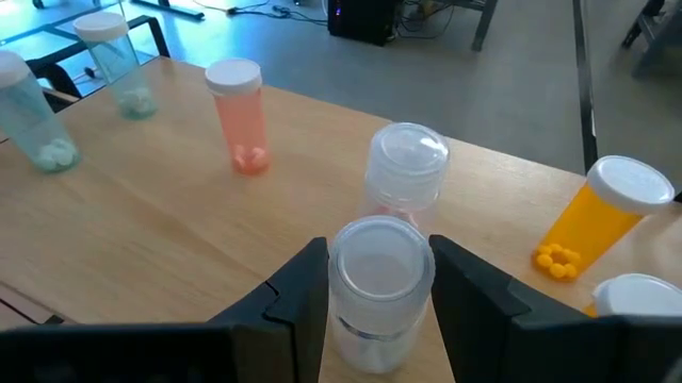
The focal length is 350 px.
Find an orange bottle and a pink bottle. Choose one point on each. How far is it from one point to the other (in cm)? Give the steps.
Orange bottle: at (626, 192), depth ≈ 12.3 cm
Pink bottle: at (232, 75), depth ≈ 16.6 cm
Offset across the image ≈ 16.6 cm
Depth offset = 16.6 - 12.3 = 4.3 cm
Total distance = sqrt(offset across the image^2 + depth offset^2) = sqrt(16.6^2 + 4.3^2) = 17.1 cm
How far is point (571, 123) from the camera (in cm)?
207.3
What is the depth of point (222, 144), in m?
0.226
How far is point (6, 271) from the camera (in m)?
0.155
